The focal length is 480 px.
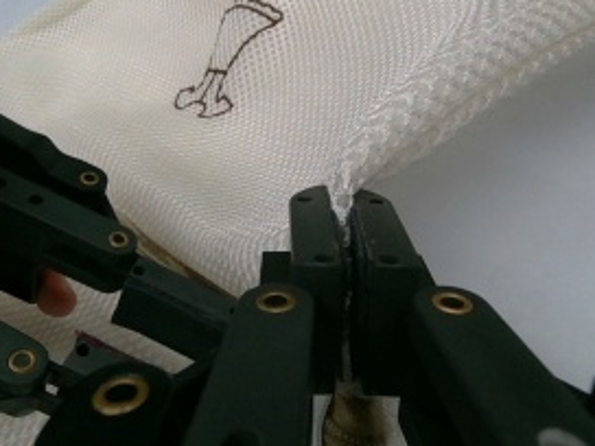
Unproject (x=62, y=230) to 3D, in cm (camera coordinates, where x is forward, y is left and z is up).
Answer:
(13.3, 6.6, -0.2)

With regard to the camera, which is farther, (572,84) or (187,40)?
(187,40)

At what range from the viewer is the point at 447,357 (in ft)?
0.200

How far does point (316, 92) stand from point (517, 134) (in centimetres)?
9.1

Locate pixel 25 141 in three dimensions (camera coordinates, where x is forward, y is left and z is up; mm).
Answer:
(147, 85, 26)

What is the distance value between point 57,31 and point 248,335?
336 millimetres

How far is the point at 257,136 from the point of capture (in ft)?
0.736

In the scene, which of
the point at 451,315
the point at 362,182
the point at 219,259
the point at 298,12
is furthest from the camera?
the point at 298,12

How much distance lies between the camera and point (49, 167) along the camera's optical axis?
14.7 centimetres

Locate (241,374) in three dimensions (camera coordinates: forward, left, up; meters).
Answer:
(0.058, 0.007, -0.019)

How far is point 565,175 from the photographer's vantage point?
0.186 meters

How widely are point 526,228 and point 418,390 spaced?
124mm

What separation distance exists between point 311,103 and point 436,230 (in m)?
0.085

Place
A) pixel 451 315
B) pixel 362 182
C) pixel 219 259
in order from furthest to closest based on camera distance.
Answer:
pixel 219 259, pixel 362 182, pixel 451 315

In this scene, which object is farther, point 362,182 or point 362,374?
point 362,182

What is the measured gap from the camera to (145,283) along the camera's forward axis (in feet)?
0.430

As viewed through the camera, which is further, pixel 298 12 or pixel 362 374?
pixel 298 12

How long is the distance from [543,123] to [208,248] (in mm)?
150

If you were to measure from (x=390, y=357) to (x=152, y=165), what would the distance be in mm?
177

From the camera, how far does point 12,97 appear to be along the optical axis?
28.9 centimetres

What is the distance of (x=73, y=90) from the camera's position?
0.283 meters

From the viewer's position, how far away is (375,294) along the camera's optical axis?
0.259ft

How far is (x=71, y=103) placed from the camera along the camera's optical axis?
275mm
